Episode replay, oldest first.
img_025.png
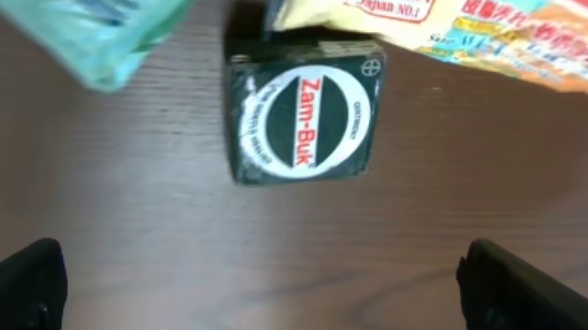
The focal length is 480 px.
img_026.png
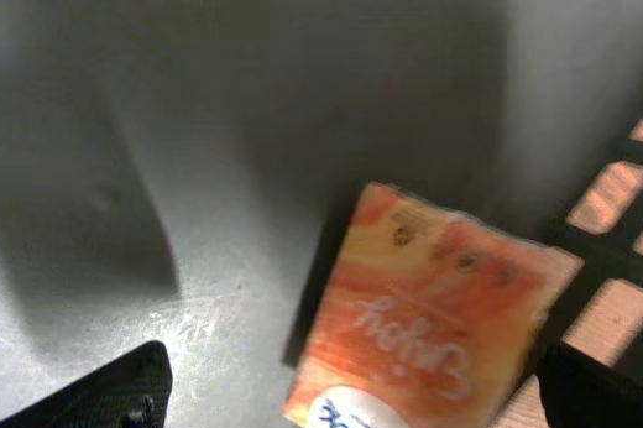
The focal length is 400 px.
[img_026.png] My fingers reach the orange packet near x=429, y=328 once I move 0.020 meters to the right, 0.007 meters up and 0.005 meters forward.
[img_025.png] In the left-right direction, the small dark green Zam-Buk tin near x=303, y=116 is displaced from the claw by 0.019 meters to the right.
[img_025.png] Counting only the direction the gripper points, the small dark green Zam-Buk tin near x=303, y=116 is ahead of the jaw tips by 0.103 meters.
